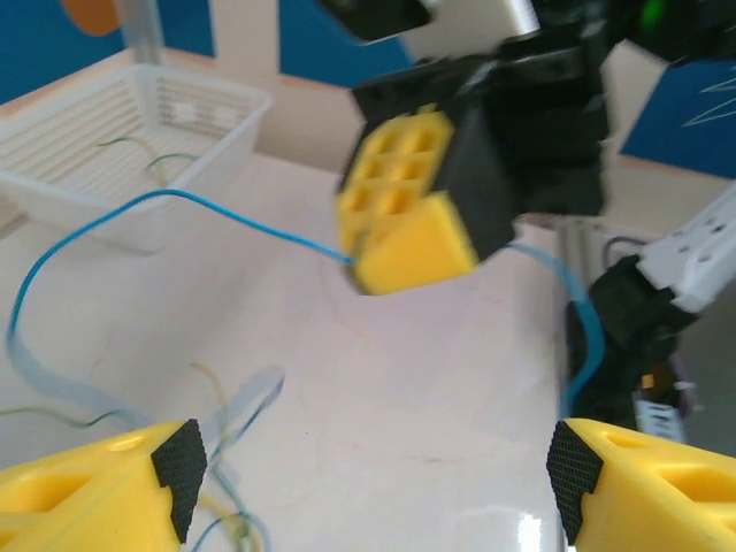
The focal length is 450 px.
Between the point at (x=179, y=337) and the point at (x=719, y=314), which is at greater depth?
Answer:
The point at (x=719, y=314).
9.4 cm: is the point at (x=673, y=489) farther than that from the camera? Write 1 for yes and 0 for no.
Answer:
0
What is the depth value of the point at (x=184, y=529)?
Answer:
8.9 cm.
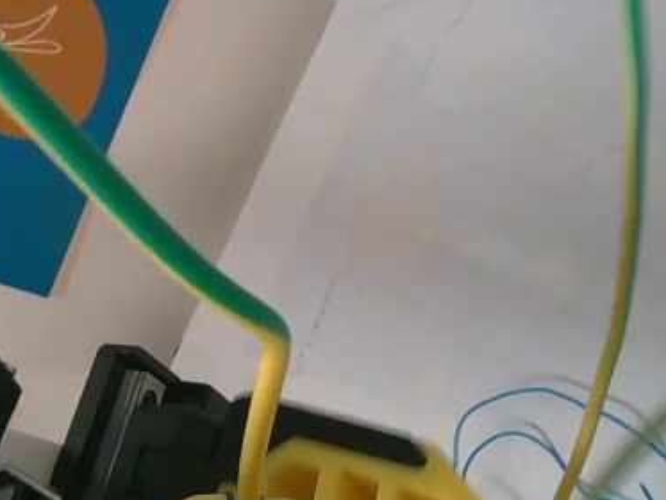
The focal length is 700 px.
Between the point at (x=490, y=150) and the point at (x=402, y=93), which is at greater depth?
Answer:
The point at (x=402, y=93).
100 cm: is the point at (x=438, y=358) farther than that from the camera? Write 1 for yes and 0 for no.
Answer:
0
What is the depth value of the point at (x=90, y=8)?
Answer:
64.9 cm.
